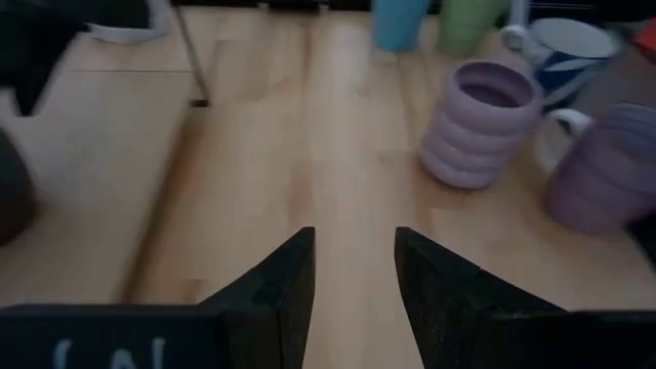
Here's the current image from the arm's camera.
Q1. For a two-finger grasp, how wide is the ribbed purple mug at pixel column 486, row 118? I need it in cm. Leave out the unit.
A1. 7.9

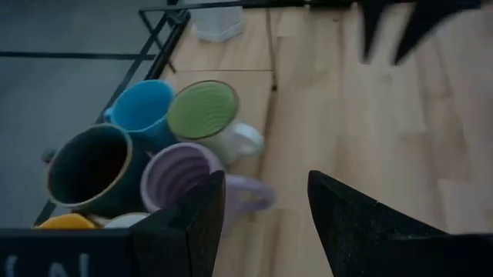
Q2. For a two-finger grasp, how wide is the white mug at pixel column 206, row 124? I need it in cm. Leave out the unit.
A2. 6.8

